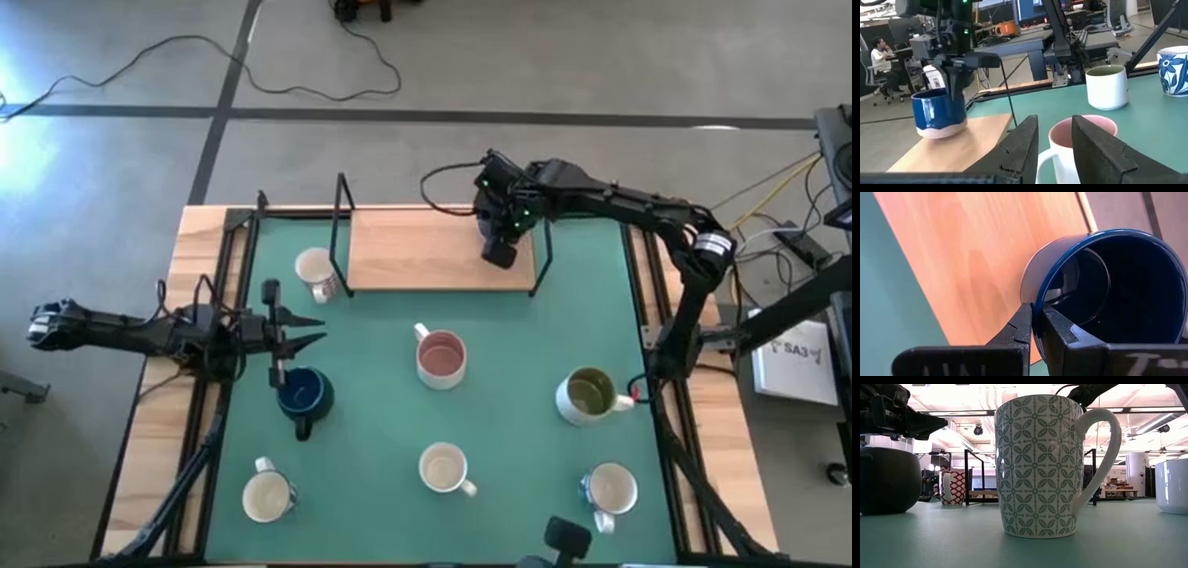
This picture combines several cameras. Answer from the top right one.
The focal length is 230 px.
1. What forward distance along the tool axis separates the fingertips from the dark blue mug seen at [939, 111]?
~339 mm
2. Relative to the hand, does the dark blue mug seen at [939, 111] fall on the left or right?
Left
